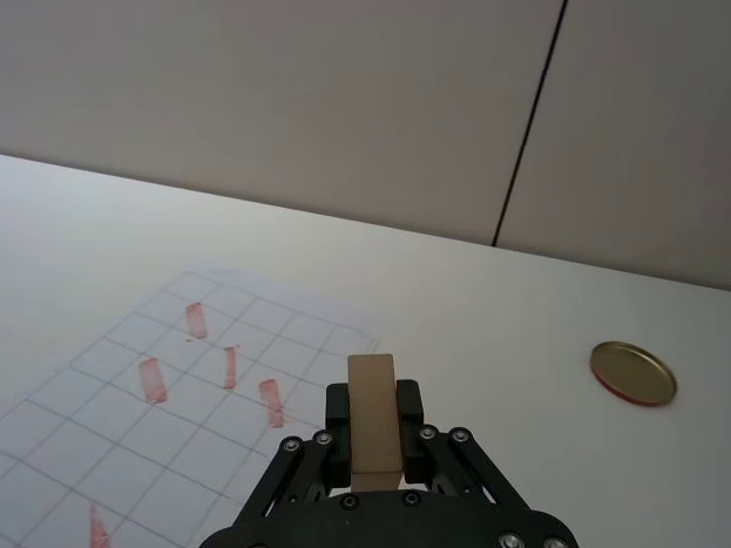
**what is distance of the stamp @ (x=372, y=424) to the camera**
155 millimeters

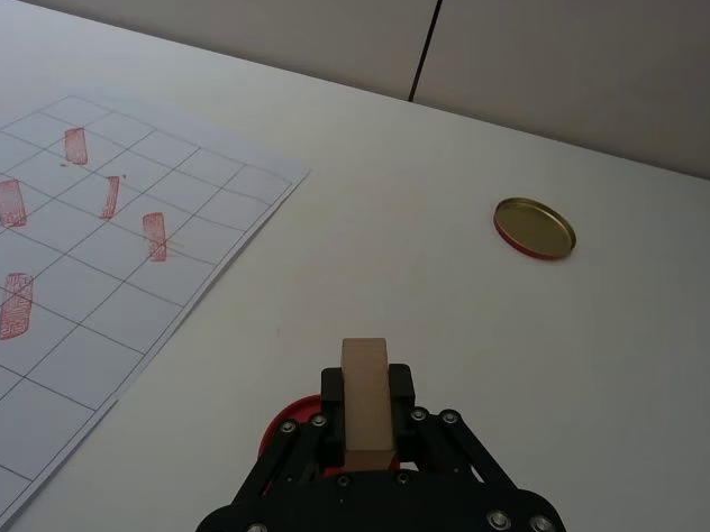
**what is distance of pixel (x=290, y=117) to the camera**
404 millimeters

